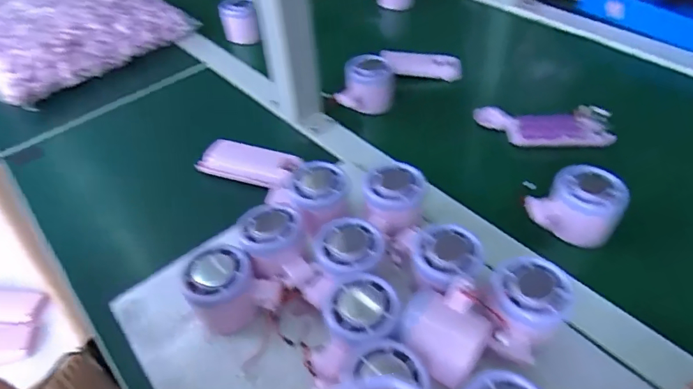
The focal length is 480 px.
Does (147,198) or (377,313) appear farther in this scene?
(147,198)

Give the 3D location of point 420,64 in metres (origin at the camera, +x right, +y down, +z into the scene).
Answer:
(0.105, -0.183, 0.673)

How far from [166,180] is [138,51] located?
0.267m

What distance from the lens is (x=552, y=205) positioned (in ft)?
1.458

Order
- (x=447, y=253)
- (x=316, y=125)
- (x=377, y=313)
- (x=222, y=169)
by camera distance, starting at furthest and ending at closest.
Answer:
(x=316, y=125), (x=222, y=169), (x=447, y=253), (x=377, y=313)

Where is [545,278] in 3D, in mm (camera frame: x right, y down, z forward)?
(147, 62, 354)

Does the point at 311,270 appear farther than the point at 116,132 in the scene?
No

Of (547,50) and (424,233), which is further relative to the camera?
(547,50)

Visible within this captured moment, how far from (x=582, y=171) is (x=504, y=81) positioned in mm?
464

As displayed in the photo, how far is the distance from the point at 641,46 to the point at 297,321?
25.44 inches

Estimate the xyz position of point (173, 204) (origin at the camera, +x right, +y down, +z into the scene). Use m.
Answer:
(-0.350, 0.020, 0.970)

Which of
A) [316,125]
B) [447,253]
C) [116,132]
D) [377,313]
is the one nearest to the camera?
[377,313]

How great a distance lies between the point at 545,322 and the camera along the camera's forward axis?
333 mm

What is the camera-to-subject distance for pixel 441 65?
67.0 centimetres

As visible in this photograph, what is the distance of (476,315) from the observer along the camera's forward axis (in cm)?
33.8

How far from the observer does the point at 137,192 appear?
0.962 meters

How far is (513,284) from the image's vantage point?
1.149ft

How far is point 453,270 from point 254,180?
0.832ft

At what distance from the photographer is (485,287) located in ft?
1.154

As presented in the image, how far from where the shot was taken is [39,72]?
673 millimetres

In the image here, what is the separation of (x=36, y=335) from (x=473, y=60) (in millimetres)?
797

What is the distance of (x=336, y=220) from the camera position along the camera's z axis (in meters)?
0.402

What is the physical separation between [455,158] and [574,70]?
238 millimetres
